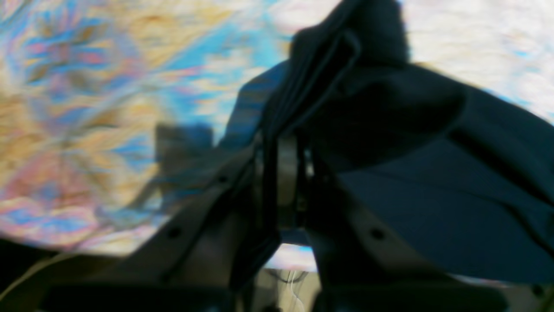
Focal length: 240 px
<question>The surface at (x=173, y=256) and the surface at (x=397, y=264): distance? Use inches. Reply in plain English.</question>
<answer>That's roughly 2.1 in.</answer>
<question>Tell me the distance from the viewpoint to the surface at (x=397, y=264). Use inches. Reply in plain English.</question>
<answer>That's 2.2 in.</answer>
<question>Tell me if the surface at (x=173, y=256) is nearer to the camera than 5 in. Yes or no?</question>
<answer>Yes.</answer>
